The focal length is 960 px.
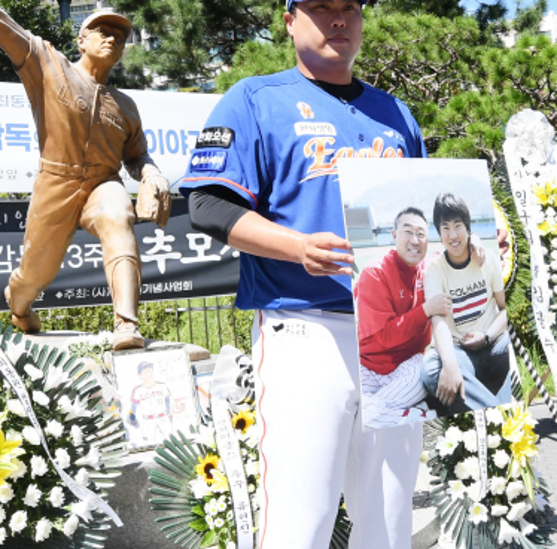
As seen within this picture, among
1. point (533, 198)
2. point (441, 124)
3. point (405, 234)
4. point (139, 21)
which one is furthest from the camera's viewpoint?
point (139, 21)

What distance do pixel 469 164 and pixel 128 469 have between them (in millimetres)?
2385

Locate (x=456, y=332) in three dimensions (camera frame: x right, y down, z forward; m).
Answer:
(0.45, 0.15, 2.41)

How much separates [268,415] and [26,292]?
330 centimetres

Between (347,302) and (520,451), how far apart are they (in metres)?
2.21

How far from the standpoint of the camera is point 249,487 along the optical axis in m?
3.97

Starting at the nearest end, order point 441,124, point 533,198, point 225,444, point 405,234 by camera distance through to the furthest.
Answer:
point 405,234 < point 225,444 < point 533,198 < point 441,124

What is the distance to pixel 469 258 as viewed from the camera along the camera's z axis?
2.45m

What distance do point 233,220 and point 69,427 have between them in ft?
5.82

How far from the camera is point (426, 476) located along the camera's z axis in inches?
206

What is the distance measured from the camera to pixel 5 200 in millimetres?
8627

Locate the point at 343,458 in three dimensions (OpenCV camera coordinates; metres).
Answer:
(0.17, 0.47, 2.42)

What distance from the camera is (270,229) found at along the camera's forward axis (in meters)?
2.28

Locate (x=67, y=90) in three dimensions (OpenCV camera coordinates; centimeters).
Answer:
(-109, -96, 507)

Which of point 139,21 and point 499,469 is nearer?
point 499,469

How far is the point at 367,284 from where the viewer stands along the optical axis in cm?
222

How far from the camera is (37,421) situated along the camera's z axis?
3644 millimetres

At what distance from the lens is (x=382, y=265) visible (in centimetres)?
226

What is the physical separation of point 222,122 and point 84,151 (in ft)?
9.53

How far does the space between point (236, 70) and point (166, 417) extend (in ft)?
23.8

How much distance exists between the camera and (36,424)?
3.59 meters

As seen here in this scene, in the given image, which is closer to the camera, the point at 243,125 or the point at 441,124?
the point at 243,125
